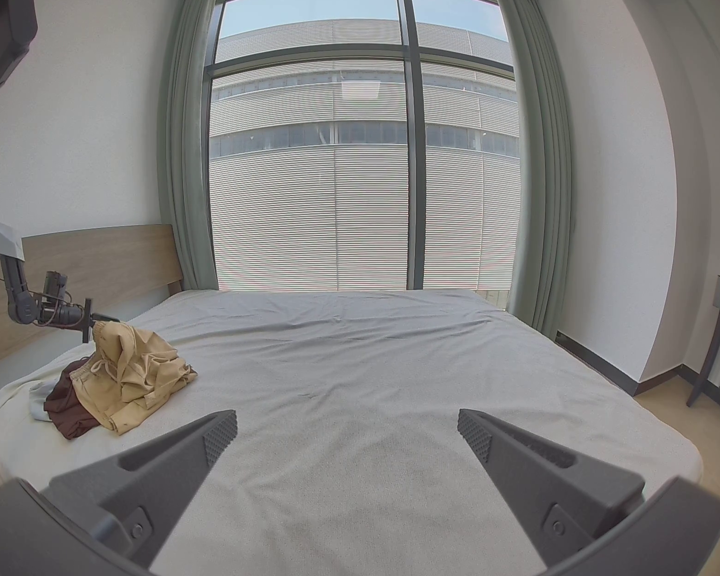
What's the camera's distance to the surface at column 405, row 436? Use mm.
I'd say 410 millimetres.
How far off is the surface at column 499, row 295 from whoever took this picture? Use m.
1.567 metres from the camera.
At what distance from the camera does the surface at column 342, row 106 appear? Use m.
The depth is 1.367 metres.
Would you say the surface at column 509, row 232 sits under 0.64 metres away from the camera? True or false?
False.
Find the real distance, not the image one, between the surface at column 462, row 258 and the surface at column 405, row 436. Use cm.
It's about 134.3 centimetres.
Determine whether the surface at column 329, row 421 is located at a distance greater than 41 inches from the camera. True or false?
False.
